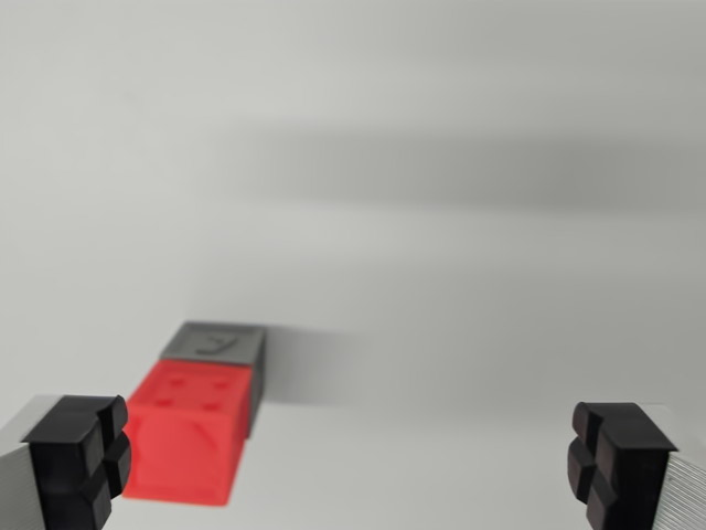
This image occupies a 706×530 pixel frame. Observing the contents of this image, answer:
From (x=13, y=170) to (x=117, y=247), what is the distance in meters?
0.07

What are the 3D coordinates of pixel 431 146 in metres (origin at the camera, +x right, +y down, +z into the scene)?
(0.043, -0.074, 0.346)

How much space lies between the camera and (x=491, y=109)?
34.1cm

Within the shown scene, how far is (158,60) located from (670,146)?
31.4cm

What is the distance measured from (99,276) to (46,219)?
4.7 centimetres

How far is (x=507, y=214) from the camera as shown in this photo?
1.176 feet

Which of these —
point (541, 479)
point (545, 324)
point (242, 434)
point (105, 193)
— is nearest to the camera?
point (242, 434)

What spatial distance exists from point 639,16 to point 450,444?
0.984ft

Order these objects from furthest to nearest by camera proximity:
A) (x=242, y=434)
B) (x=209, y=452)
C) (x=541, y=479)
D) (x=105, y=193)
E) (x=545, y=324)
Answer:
1. (x=541, y=479)
2. (x=545, y=324)
3. (x=105, y=193)
4. (x=242, y=434)
5. (x=209, y=452)

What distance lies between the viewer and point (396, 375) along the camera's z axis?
1.269 feet

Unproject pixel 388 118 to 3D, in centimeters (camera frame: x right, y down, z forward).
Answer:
(1.6, -9.0, 34.1)

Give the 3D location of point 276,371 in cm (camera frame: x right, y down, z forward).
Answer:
(-5.9, 7.2, 38.4)

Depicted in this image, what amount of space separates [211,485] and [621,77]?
1.070 ft

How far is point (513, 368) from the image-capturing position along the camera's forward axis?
1.271 feet

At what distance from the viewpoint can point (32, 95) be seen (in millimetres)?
333

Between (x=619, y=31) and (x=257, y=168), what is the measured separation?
0.753 feet

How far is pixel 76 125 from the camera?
0.34 m

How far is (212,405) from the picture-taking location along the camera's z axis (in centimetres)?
28.2

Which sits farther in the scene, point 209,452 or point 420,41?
point 420,41

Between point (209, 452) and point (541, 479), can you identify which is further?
point (541, 479)

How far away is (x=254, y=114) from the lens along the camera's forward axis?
338 mm

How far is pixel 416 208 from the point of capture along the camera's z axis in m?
0.36

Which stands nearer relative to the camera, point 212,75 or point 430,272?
point 212,75
